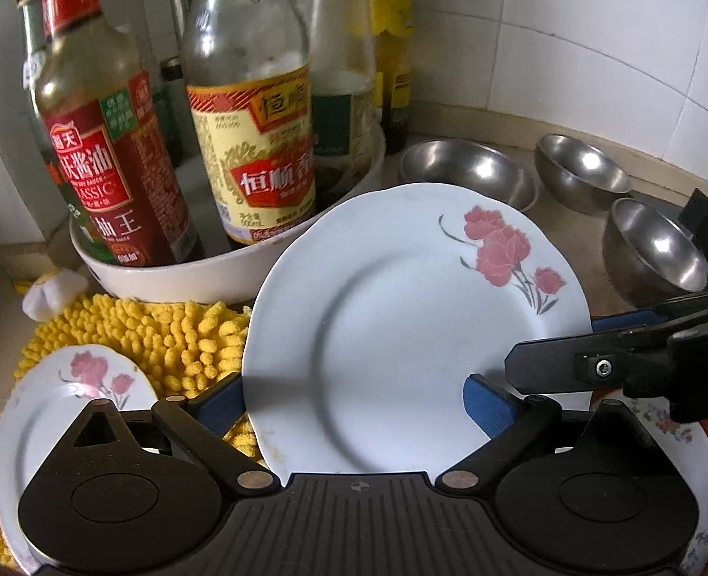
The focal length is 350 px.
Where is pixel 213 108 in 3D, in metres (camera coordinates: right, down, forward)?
(-0.065, -0.083, 0.136)

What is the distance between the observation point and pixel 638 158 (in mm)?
362

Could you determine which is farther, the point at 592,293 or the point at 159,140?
the point at 592,293

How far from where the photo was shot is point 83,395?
169 millimetres

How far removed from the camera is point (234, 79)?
126mm

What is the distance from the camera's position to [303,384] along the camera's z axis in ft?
0.471

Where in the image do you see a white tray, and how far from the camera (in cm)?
(175, 280), 19.1 cm

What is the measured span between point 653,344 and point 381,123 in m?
0.334

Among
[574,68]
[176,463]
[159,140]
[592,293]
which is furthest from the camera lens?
[574,68]

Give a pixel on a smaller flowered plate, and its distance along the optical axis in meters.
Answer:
(78, 391), 0.169 meters

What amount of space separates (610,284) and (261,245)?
28.9 cm

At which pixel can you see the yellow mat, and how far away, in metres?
(166, 335), 0.199 metres

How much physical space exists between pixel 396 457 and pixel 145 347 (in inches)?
6.64

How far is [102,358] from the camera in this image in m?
0.180

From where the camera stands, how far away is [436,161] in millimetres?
285

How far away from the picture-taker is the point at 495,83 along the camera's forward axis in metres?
0.352

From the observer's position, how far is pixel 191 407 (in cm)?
9.5

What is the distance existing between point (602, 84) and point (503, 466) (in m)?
0.498

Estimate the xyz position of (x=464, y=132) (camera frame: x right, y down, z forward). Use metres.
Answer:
(0.142, -0.201, 0.400)

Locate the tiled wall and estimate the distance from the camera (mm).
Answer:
(570, 66), 308 mm

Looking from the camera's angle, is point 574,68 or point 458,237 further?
point 574,68
